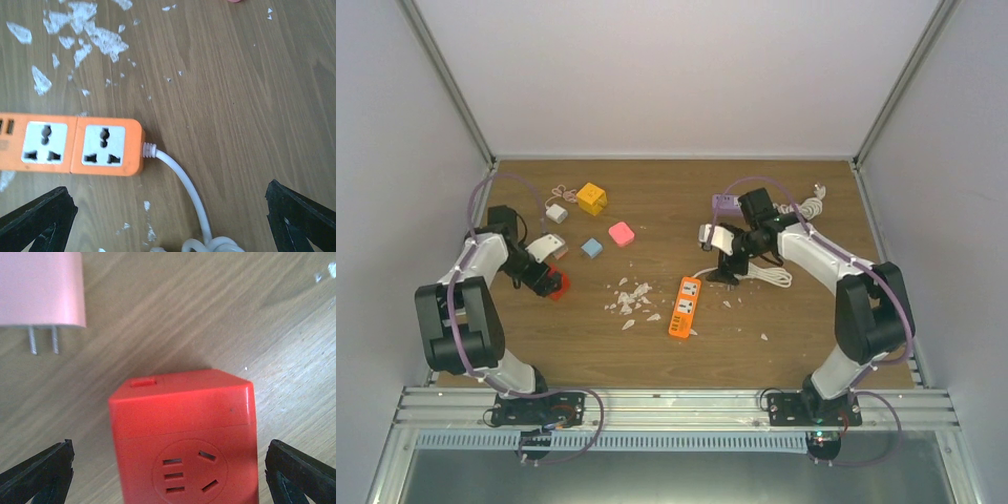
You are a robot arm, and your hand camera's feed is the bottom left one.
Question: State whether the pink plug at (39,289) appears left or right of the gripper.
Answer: left

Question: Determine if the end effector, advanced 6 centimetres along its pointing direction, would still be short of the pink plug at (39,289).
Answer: no

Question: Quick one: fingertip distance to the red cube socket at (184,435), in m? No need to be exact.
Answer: 0.02 metres

